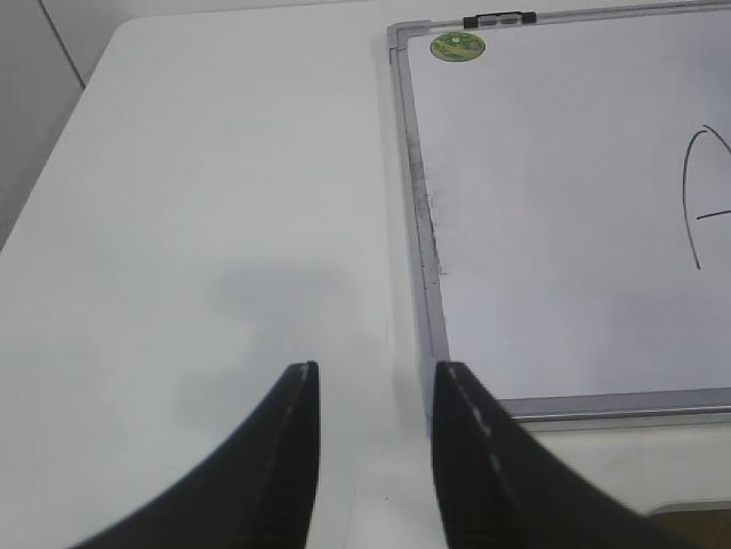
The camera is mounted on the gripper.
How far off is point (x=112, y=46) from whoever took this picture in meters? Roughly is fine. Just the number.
0.65
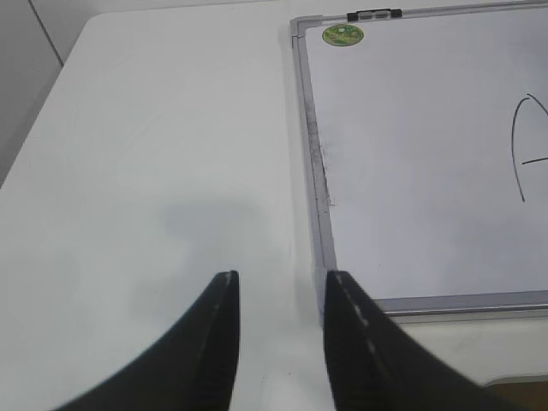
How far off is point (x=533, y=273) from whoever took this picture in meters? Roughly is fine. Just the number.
0.34
